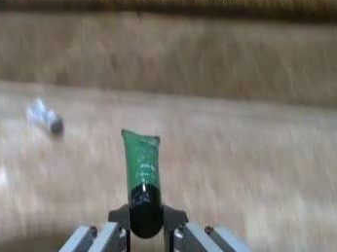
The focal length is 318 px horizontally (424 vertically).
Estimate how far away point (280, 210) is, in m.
0.362
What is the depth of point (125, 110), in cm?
61.6
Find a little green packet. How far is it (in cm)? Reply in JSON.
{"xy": [141, 161], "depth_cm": 23.5}
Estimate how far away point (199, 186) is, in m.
0.405
